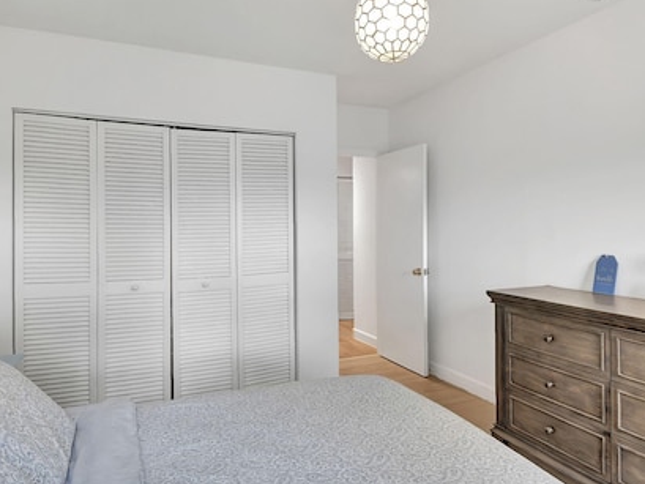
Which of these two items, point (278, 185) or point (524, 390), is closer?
point (524, 390)

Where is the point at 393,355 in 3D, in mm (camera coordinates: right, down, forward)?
(704, 1113, 4452)

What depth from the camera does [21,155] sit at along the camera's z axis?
108 inches

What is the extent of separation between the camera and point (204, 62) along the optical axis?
315cm

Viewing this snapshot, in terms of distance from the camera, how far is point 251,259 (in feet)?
11.0

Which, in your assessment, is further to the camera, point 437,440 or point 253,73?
point 253,73

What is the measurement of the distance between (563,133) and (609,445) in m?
1.80

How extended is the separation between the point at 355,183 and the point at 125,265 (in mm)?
3030

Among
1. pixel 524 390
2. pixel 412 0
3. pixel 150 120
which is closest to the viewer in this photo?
pixel 412 0

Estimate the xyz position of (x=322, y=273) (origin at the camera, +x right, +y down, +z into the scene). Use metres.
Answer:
(0.00, 0.24, 3.57)

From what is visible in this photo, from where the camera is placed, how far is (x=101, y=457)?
4.30ft

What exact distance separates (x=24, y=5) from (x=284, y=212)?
2.02 metres

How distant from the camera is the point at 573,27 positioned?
105 inches

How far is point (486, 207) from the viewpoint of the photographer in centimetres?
344

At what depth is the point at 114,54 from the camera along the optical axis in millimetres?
2917

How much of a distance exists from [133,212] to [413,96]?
2726 millimetres

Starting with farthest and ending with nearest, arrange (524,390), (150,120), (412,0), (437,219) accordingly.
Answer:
(437,219), (150,120), (524,390), (412,0)

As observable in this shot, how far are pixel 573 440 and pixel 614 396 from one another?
14.2 inches

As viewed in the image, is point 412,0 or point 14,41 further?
point 14,41

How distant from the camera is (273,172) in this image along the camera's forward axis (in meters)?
3.42

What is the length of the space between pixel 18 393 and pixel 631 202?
288 cm

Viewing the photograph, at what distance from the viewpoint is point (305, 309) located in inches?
138

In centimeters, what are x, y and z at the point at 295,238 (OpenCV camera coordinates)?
(-21, -3, 348)
